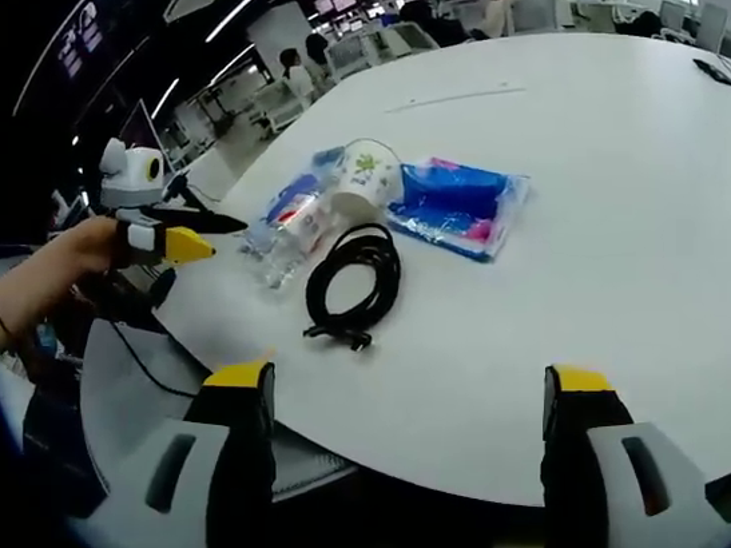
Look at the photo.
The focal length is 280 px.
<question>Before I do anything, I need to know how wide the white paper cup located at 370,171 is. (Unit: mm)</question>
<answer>71</answer>
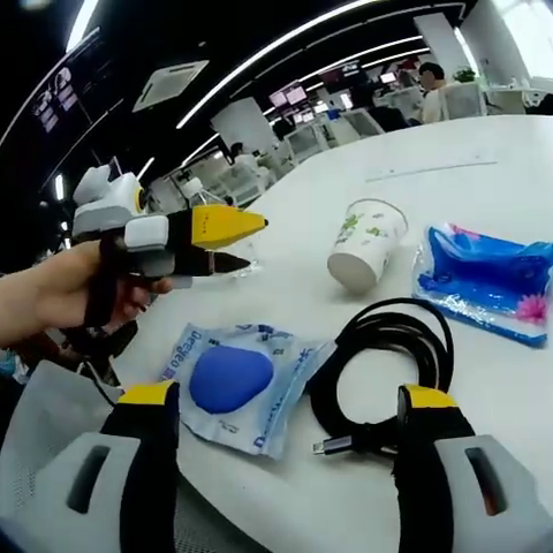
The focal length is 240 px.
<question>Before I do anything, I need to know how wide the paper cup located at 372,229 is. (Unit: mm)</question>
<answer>54</answer>
